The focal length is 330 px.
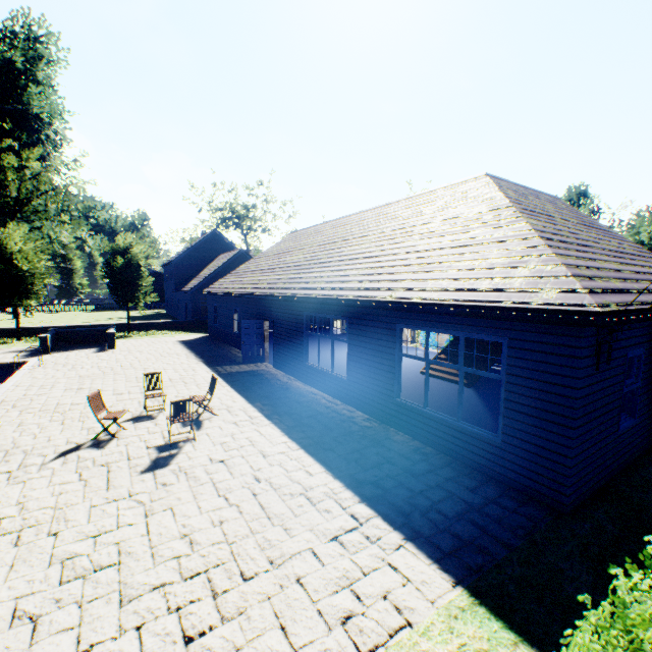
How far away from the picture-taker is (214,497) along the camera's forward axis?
5879 mm

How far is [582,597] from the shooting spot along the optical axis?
2414 millimetres

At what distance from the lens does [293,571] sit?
4.36m

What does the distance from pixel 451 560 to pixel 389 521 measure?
1.06m

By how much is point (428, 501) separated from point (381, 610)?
2306 millimetres

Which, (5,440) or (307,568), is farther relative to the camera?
(5,440)

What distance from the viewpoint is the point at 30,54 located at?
3769 centimetres

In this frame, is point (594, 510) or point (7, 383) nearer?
point (594, 510)

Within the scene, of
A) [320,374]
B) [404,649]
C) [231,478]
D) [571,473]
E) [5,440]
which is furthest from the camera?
[320,374]

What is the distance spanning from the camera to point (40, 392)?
1160 cm

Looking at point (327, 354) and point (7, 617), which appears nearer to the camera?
point (7, 617)

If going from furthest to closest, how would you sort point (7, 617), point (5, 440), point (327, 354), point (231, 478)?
point (327, 354), point (5, 440), point (231, 478), point (7, 617)

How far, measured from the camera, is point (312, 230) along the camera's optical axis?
67.6 feet

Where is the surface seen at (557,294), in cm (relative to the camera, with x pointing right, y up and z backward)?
(382, 51, -538)

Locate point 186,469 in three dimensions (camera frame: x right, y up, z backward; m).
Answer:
(-2.90, -2.98, -6.80)

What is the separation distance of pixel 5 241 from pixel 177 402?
76.4 feet

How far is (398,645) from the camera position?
3463 millimetres

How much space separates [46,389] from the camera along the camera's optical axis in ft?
39.2

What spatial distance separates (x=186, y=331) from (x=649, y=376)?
28.3m

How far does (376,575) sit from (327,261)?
11310mm

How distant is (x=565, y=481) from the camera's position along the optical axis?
5430mm

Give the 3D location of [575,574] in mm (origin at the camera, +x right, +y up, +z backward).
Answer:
(3322, -3308, -4348)

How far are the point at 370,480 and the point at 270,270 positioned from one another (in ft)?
46.3
